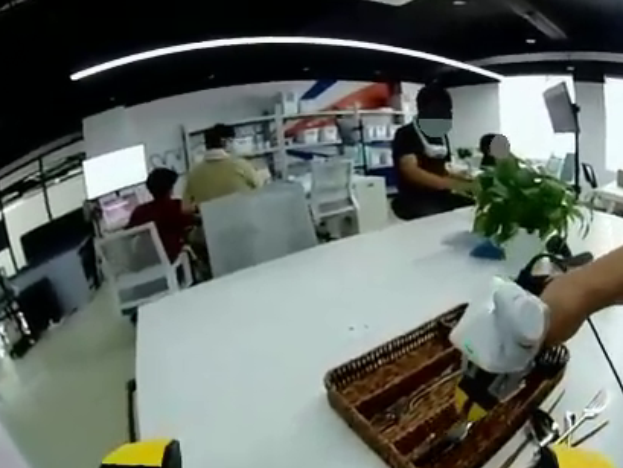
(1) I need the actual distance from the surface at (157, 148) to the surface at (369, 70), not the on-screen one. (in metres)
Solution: 4.01m.
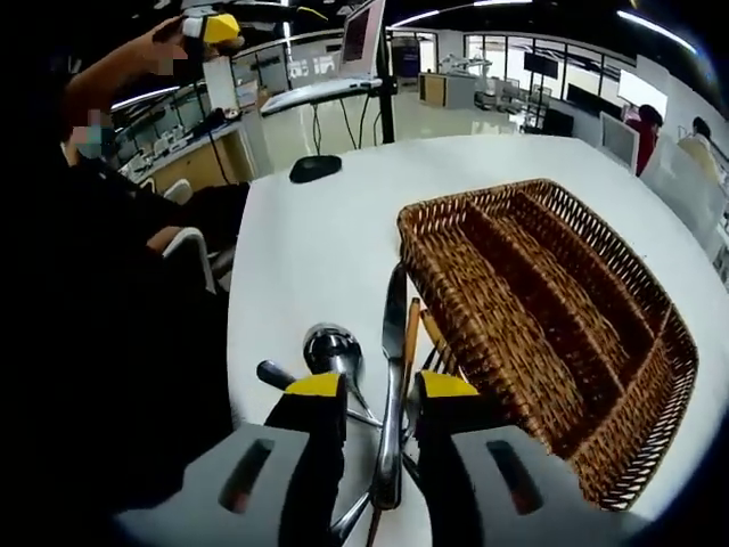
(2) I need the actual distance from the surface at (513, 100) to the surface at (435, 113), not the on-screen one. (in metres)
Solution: 2.13m.
